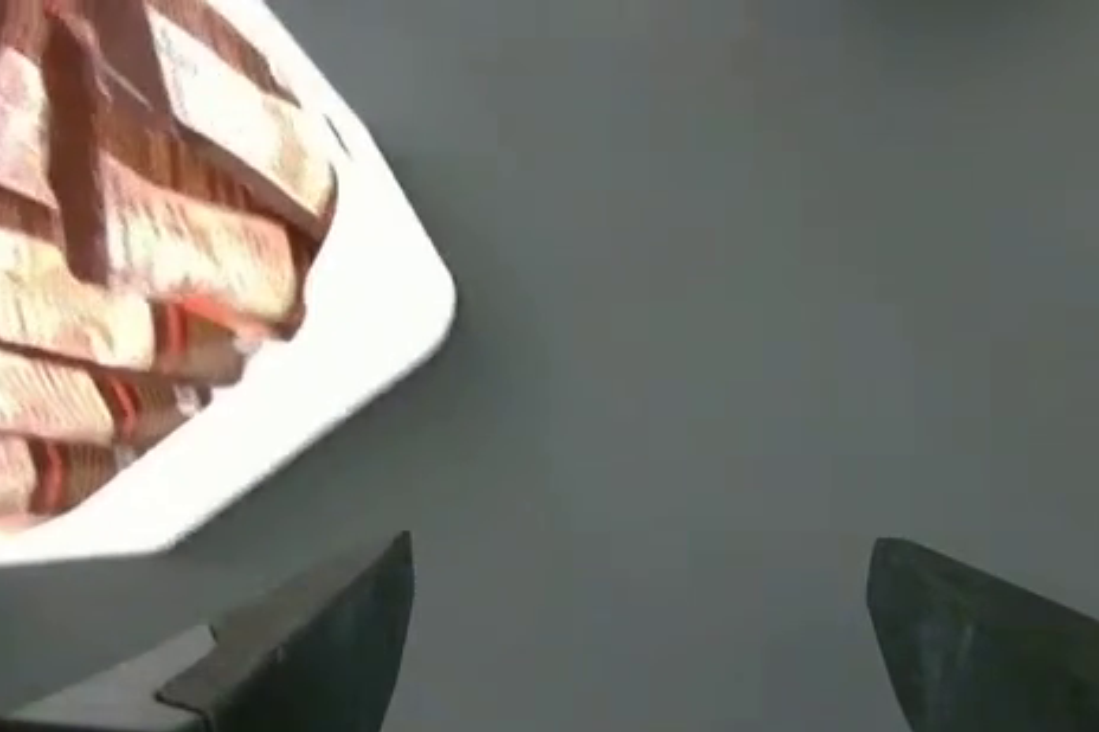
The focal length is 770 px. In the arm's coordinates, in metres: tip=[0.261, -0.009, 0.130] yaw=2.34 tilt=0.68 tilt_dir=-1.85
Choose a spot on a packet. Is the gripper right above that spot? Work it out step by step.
Packet: at (176, 238)
Where the gripper would land: (777, 582)
Error right in the picture ≈ -0.145 m
Error up in the picture ≈ 0.092 m
Picture right, in the arm's axes = (cos(yaw), sin(yaw)) = (cos(2.34), sin(2.34)) = (-0.696, 0.718)
Picture up, in the arm's axes = (-sin(yaw), cos(yaw)) = (-0.718, -0.696)
Move = error right · picture right + error up · picture up = -0.145 · (-0.696, 0.718) + 0.092 · (-0.718, -0.696) = (0.035, -0.168) m
Target = tip + move = (0.261, -0.009) + (0.035, -0.168) = (0.296, -0.177) m
Distance to move = √(0.035² + (-0.168)²) = 0.172 m
Lined up (within 0.02 m)? 0.172 ≥ 0.02, so no
